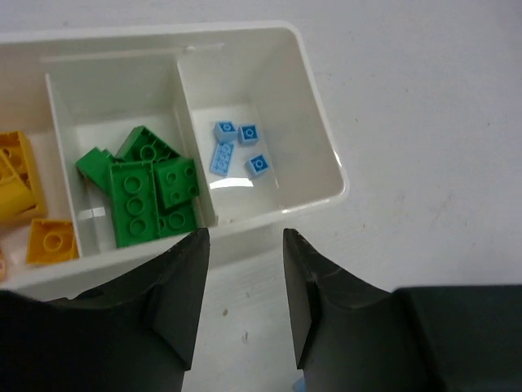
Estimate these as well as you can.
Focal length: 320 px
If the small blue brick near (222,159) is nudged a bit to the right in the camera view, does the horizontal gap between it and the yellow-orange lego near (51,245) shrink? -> no
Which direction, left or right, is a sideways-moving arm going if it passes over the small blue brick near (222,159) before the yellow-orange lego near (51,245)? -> left
